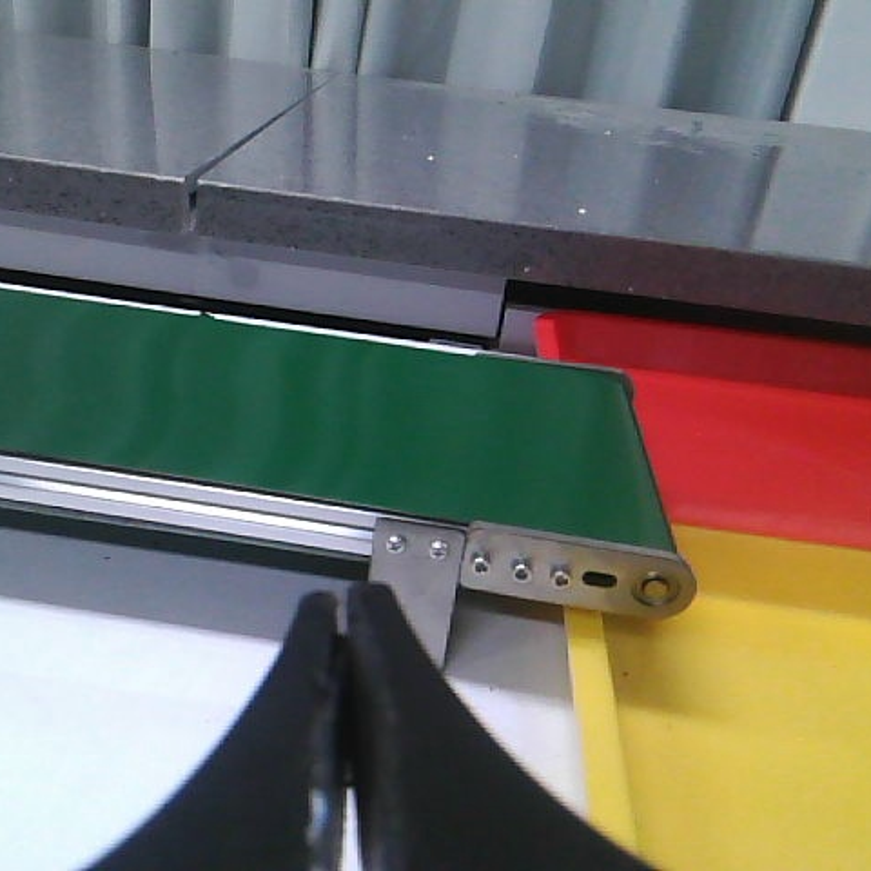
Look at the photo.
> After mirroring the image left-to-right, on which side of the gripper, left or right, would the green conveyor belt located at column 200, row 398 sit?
right
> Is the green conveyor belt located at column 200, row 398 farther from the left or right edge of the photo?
right
